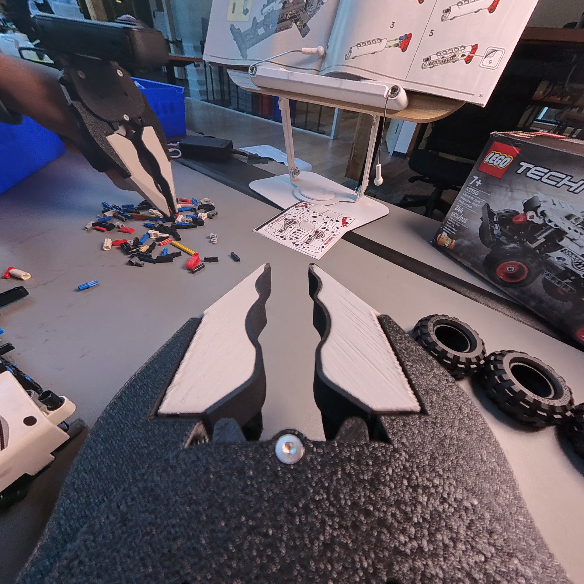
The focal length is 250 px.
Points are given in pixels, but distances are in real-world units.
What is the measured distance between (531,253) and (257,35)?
1.395 feet

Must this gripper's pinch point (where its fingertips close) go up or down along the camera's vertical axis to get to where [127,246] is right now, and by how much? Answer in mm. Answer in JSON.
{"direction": "up", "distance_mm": 39}

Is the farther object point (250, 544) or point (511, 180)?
point (511, 180)

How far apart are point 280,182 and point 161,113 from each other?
382 millimetres

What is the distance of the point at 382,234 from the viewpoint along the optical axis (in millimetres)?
369

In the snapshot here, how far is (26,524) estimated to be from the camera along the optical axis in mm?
124

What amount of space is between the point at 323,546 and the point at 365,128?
2.71 meters

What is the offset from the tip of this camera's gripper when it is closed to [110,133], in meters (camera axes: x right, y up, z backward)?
(-0.194, 0.156, -0.110)

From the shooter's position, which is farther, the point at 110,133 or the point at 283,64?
the point at 283,64

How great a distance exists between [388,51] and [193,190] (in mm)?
330

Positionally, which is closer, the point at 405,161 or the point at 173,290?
the point at 173,290

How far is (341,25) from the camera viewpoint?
10.74 inches

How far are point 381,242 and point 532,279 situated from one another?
0.17 m

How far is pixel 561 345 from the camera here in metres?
0.24

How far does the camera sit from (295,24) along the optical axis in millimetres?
300

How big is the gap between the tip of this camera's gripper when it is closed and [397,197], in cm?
251.9

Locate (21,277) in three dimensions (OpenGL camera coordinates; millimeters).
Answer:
(-264, 14, -239)

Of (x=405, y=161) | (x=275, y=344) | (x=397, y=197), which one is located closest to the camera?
(x=275, y=344)

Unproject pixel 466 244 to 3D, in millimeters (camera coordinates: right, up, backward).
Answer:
(223, 61, -314)

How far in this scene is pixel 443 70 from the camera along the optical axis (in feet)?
0.82

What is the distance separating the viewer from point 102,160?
274 mm

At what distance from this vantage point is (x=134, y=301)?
0.24 m

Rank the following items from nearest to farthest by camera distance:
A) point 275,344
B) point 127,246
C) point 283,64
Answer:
point 275,344 → point 127,246 → point 283,64

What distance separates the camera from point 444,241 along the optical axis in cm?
33.8

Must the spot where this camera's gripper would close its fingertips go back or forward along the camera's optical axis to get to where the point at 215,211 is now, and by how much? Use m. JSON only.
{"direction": "forward", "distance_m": 0.211}

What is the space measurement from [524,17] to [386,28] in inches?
4.72

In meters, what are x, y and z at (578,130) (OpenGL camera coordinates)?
(2.952, 1.668, -2.528)
